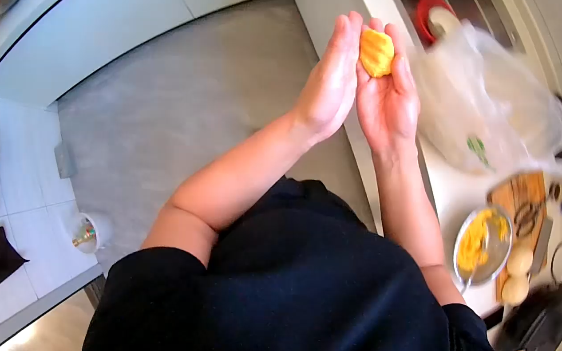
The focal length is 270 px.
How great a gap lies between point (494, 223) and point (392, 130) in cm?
48.6

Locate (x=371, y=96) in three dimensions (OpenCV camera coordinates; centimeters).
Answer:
(10.4, -9.3, 29.5)

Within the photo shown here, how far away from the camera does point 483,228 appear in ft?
1.70

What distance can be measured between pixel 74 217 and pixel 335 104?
1.59m

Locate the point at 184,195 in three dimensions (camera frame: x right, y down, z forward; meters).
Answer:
(-0.117, 0.024, 0.317)

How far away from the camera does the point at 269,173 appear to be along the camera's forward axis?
289 mm

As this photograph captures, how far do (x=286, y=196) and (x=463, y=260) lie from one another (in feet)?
1.59

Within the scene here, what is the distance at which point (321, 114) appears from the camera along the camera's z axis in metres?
0.23

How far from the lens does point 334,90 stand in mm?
220

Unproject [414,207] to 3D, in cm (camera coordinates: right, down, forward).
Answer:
(16.6, 3.9, 30.9)

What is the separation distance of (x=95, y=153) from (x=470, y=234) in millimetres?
1772

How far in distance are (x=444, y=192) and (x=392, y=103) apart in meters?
0.36

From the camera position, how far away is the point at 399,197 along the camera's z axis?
31.4 centimetres

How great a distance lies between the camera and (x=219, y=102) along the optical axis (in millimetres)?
1324

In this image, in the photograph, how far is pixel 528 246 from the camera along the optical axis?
51.1 centimetres

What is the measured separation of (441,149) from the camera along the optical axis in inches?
18.46

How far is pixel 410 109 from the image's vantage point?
0.27 meters
